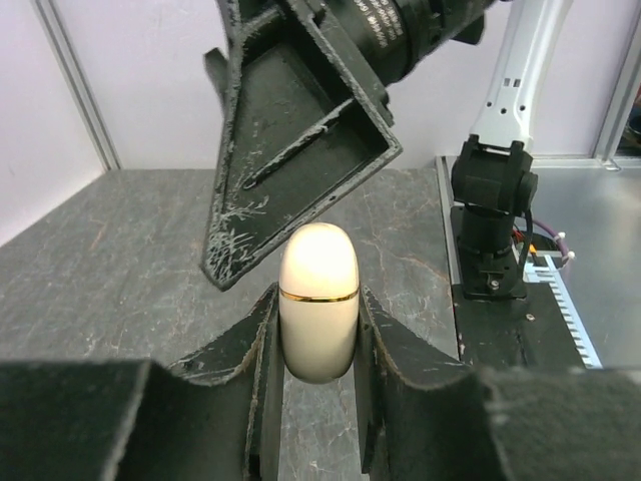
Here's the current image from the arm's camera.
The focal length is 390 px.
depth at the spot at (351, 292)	113 mm.
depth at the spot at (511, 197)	421 mm.
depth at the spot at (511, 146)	413 mm.
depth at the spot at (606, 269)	479 mm.
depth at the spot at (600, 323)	411 mm.
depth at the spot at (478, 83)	690 mm.
